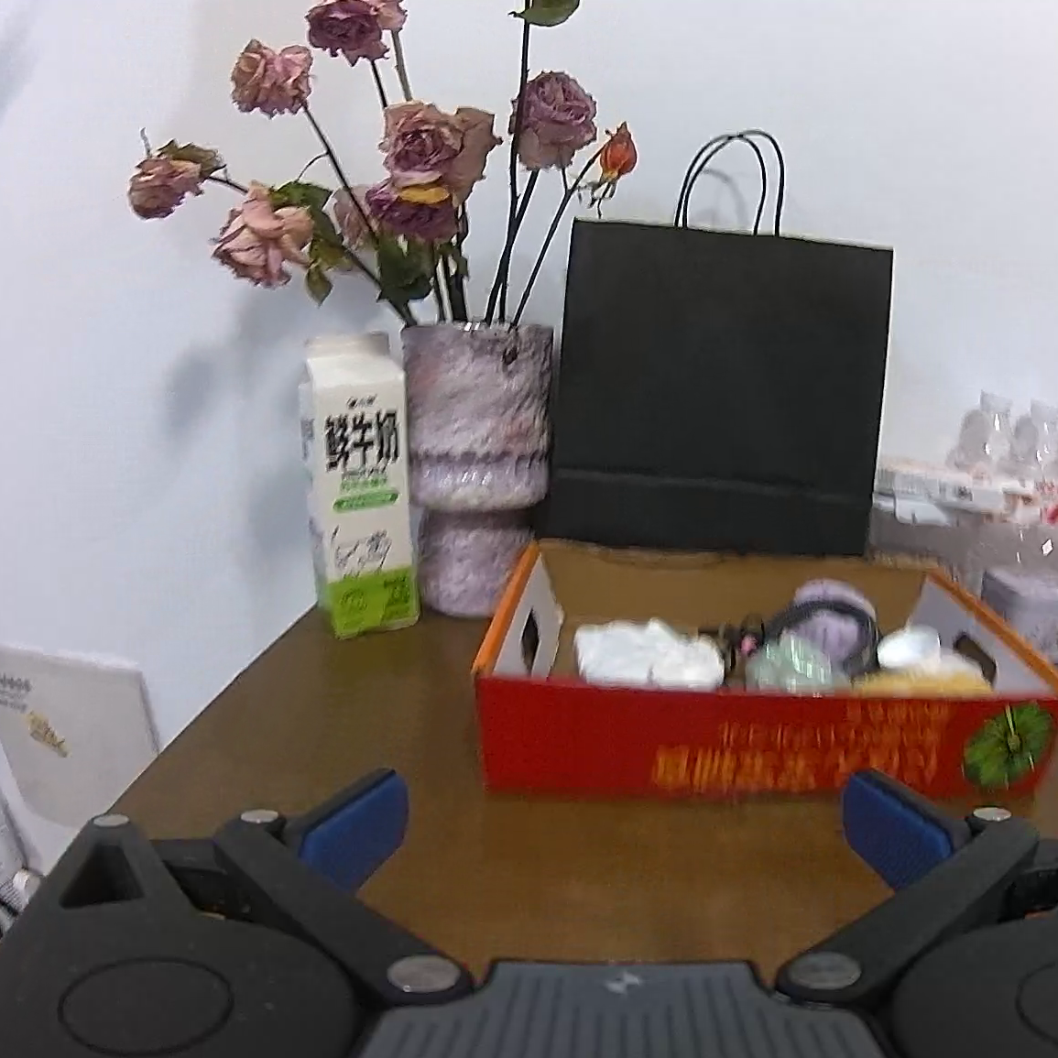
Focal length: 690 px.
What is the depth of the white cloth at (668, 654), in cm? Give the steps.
True size ≈ 8.6 cm
Edge pixels: (575, 650), (721, 657)
Size in the image = √((721 - 575)² + (657 - 650)²) = 146 px
Distance = focal length · true size / size in the image = 690 · 8.6 / 146 = 40.6 cm
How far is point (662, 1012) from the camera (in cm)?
5.4
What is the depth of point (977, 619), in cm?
44.4
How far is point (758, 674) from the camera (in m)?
0.38
